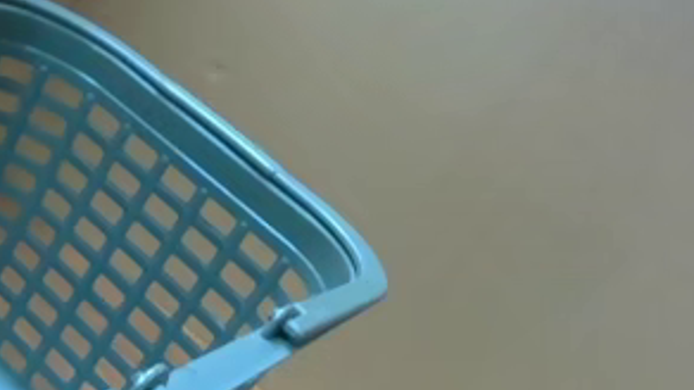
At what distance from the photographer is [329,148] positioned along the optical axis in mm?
751

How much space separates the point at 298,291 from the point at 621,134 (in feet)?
1.17

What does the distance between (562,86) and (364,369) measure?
0.32 metres

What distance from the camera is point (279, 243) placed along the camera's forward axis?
18.16 inches

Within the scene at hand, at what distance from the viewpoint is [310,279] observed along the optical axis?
449 mm

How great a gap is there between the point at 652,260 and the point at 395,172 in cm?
23.3

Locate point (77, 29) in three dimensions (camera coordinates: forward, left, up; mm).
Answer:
(500, 177, 108)

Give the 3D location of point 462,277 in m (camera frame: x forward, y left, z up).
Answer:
(0.732, -0.105, -0.078)

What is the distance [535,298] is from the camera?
2.352 feet

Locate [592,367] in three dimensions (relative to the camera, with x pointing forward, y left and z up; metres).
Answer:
(0.711, -0.220, -0.156)

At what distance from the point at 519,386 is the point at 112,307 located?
40.7 centimetres

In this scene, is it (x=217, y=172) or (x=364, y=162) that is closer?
(x=217, y=172)

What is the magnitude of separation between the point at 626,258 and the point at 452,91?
0.21 meters

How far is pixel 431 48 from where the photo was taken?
715 millimetres

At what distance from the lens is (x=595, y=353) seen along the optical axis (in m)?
0.71

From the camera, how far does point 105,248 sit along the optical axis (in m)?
0.50

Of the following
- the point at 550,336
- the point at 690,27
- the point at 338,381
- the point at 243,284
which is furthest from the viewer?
the point at 338,381

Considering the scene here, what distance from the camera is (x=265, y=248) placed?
0.47m

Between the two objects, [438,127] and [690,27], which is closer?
[690,27]

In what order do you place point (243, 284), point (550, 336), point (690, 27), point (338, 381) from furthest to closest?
point (338, 381) → point (550, 336) → point (690, 27) → point (243, 284)

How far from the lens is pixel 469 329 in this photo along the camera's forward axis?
0.74 metres

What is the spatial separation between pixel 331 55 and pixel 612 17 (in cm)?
23.9

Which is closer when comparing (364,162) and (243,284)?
(243,284)
